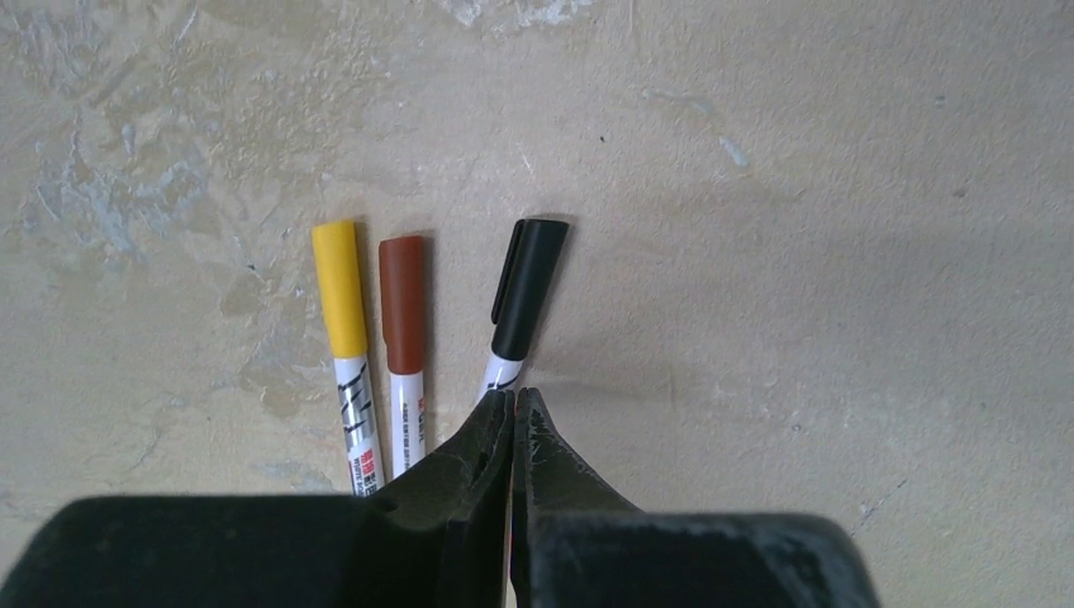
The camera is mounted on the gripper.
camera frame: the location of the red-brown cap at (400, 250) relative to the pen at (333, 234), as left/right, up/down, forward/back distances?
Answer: Right by 2.0cm; down by 0.5cm; back by 0.3cm.
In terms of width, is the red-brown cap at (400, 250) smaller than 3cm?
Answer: Yep.
